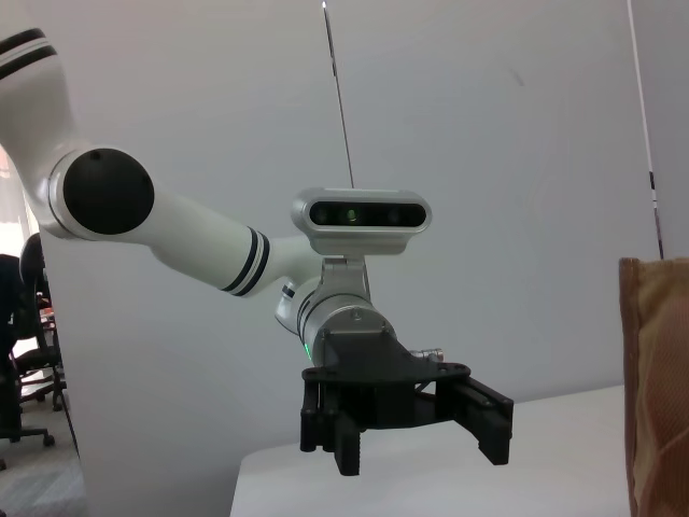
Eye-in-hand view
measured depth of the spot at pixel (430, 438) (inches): 30.0
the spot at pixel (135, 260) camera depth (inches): 32.4
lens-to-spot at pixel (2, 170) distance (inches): 186.8
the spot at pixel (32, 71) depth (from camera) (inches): 16.8
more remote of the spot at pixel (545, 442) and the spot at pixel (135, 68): spot at pixel (135, 68)
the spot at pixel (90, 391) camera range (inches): 32.3
